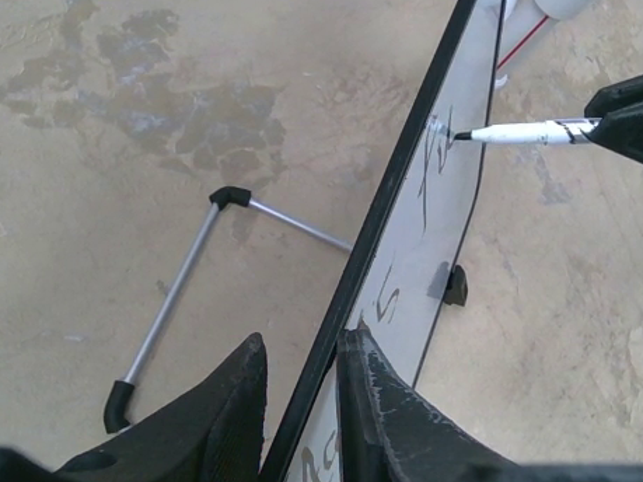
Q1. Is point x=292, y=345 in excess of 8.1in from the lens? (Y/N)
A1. Y.

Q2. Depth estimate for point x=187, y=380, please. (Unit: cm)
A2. 33.3

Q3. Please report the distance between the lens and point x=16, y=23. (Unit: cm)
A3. 37.5

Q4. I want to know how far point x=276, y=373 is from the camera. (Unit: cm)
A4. 34.9

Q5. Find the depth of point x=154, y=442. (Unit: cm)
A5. 7.9

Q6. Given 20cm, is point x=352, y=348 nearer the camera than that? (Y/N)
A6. Y.

